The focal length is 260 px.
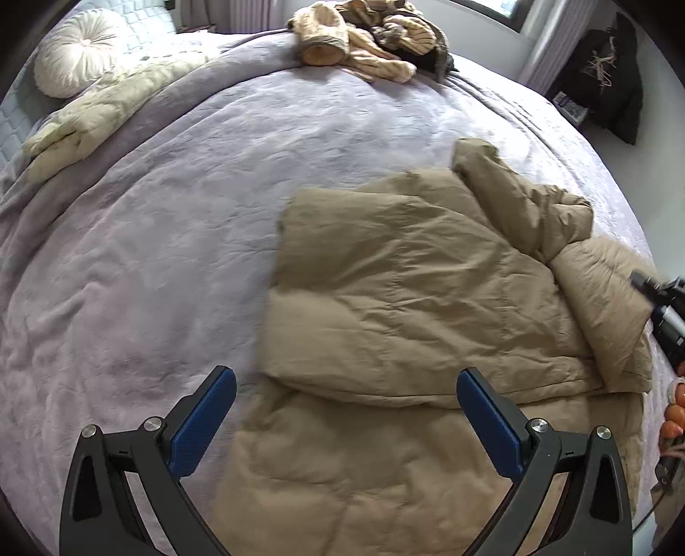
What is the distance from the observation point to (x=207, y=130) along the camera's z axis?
32.3cm

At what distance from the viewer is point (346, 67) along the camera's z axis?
1.545ft

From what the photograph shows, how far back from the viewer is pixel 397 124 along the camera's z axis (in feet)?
1.197

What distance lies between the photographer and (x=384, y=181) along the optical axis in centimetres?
24.4

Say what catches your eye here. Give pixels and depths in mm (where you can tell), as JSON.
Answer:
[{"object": "cream garment", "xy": [107, 111]}, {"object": "round white cushion", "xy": [77, 51]}, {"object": "tan puffer jacket", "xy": [411, 308], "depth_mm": 187}, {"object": "lilac bedspread", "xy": [171, 240], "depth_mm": 238}, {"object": "black garment", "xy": [608, 81]}]

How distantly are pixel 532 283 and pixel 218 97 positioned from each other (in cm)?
56.5

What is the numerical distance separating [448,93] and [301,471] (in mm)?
749

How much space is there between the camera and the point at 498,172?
0.234m

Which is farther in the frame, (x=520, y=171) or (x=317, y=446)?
(x=520, y=171)

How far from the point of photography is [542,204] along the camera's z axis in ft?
0.820

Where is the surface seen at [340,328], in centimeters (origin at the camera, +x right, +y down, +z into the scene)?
(-0.3, 2.3, 17.6)

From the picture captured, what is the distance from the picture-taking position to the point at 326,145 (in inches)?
12.55

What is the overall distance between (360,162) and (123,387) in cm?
36.1

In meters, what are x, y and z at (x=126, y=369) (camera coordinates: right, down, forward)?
(-0.198, 0.069, 0.176)

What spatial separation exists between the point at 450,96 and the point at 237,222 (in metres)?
0.579

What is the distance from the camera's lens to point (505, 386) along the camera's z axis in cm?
17.4

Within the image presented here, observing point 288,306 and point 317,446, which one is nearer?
point 317,446

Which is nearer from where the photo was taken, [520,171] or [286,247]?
[286,247]
